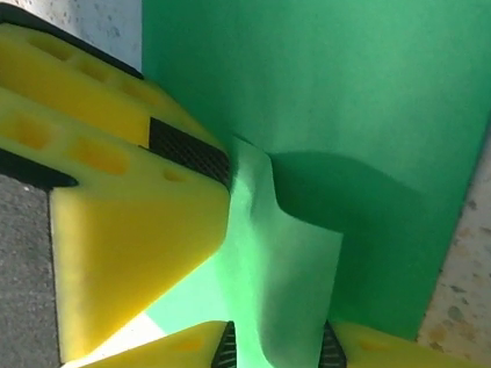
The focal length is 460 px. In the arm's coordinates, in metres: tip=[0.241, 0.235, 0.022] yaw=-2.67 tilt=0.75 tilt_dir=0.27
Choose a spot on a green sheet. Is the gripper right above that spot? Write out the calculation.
Green sheet: at (332, 29)
Going straight down, the gripper lands at: (312, 317)
Error right in the image ≈ 0.001 m
Error up in the image ≈ 0.061 m
Image right, in the arm's axes = (cos(yaw), sin(yaw)) = (cos(-2.67), sin(-2.67)) = (-0.891, -0.454)
Image up, in the arm's axes = (-sin(yaw), cos(yaw)) = (0.454, -0.891)
Move = error right × image right + error up × image up = 0.001 × (-0.891, -0.454) + 0.061 × (0.454, -0.891) = (0.027, -0.055) m
Target = tip + move = (0.241, 0.235) + (0.027, -0.055) = (0.268, 0.180) m
Distance to move = √(0.027² + (-0.055)²) = 0.061 m
Lined up (within 0.02 m)? 0.061 ≥ 0.02, so no
